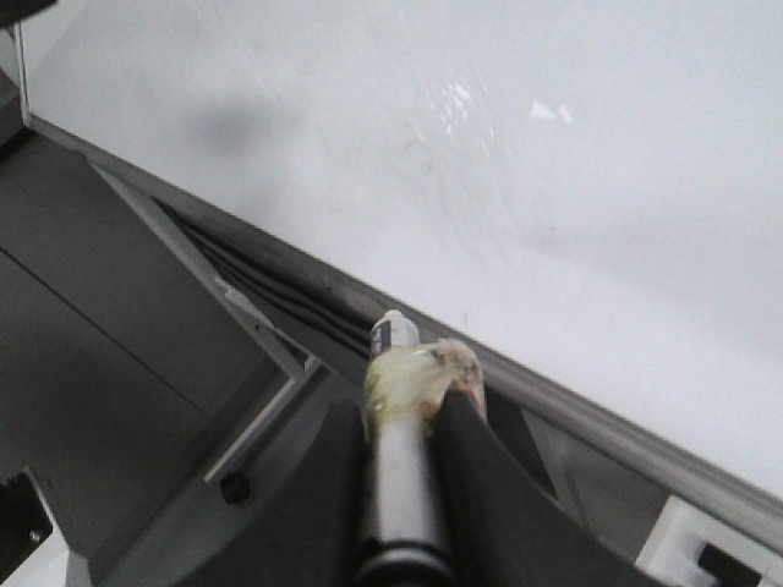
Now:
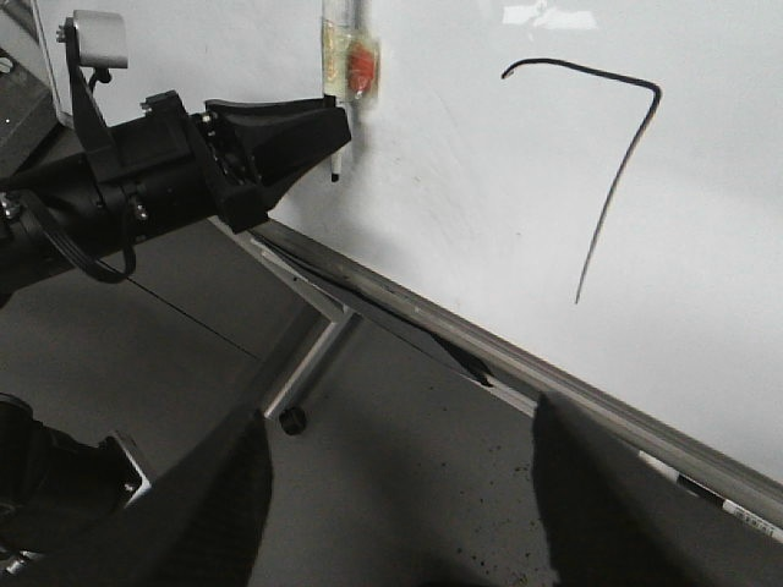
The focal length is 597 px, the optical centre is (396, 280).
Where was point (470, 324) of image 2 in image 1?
[478, 345]
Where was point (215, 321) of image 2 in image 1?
[164, 366]
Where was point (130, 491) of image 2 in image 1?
[36, 540]
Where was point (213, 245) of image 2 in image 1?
[173, 282]
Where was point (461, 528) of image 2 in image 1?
out of view
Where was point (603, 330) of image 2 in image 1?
[658, 349]
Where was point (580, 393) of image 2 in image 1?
[619, 431]
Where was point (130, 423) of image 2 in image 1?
[50, 473]
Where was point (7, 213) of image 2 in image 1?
moved
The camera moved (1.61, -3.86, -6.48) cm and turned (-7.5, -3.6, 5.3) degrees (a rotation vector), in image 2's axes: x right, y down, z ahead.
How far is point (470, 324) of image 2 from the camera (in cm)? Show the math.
In image 1: (478, 345)
Lens distortion: small
With the camera's turn undone = (478, 345) rotated by (7.5, 3.6, -5.3) degrees = (518, 257)
Parallax in y = 257 − 324 = -67 px
Pixels from centre = 257 − 280 = -23 px
Depth = (focal length × move down − pixels from centre × move ahead) ÷ parallax = (597 × (-3.86) − (-23) × (-6.48)) ÷ (-67) = (-2304.42 − 149.04) ÷ (-67) = -2453.46 ÷ (-67) = 36.6 cm
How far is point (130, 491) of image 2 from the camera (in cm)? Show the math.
In image 1: (36, 540)
Lens distortion: small
With the camera's turn undone = (36, 540) rotated by (7.5, 3.6, -5.3) degrees = (121, 472)
Parallax in y = 472 − 491 = -19 px
Pixels from centre = 472 − 280 = 192 px
Depth = (focal length × move down − pixels from centre × move ahead) ÷ parallax = (597 × (-3.86) − 192 × (-6.48)) ÷ (-19) = (-2304.42 − (-1244.16)) ÷ (-19) = -1060.26 ÷ (-19) = 55.8 cm
